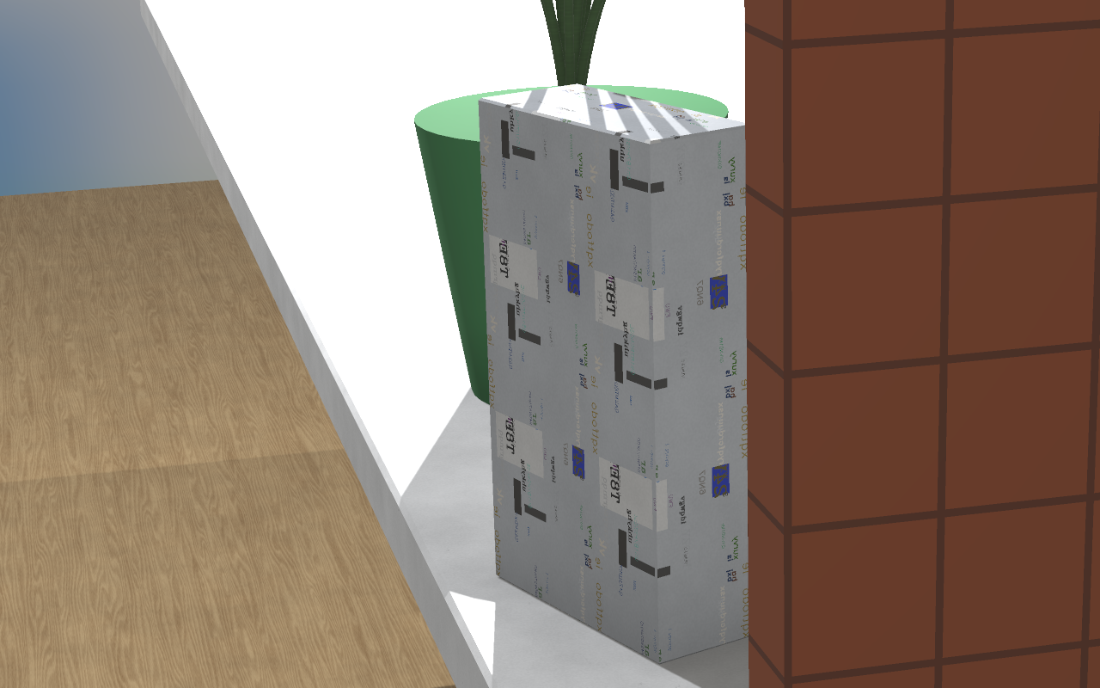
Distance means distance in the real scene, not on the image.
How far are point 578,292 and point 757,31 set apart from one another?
1.229 feet

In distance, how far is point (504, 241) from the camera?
2.612 ft

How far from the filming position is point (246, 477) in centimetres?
349.3

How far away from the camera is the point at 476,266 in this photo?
100.0cm

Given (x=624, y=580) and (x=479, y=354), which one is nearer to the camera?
(x=624, y=580)

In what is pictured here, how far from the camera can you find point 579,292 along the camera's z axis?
76.4cm

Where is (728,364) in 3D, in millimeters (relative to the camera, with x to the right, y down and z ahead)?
(55, 6, 753)

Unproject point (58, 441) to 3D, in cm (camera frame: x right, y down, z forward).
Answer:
(-74.7, 14.8, 367.8)

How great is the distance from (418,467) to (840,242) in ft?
1.890

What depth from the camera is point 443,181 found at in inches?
39.28

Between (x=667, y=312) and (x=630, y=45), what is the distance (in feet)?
3.996

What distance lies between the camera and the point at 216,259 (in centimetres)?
475.1

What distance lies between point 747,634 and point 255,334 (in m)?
3.486

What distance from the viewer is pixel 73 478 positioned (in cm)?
351.1

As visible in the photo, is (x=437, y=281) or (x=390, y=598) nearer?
(x=437, y=281)

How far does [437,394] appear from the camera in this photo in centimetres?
104.7

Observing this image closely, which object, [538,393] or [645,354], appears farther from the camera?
[538,393]
